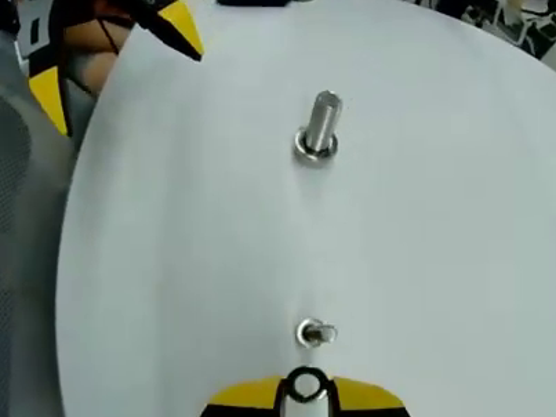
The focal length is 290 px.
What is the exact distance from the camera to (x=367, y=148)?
0.257m

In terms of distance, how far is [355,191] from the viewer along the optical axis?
23.8 cm

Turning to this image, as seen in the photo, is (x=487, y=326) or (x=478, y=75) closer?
(x=487, y=326)

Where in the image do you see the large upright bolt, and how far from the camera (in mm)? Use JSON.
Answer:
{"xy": [319, 129], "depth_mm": 205}

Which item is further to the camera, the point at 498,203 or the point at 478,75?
the point at 478,75

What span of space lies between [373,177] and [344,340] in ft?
0.452

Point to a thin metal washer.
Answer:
(306,388)

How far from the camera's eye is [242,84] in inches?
11.04

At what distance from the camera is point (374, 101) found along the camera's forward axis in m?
0.284

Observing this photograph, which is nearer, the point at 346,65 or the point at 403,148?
the point at 403,148

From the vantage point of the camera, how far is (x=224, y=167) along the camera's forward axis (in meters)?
0.239

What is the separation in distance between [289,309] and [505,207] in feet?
0.840

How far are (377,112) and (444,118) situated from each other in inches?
3.55

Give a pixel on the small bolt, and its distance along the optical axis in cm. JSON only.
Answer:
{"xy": [315, 330], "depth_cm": 18.8}

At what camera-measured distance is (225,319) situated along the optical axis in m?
0.191

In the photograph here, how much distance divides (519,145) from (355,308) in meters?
0.331

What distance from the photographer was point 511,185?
26.2 centimetres

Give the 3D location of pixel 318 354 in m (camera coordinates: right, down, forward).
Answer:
(0.027, 0.100, 0.184)

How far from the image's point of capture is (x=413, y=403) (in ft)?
0.558

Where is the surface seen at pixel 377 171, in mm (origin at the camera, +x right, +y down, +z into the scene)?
(87, -34, 248)
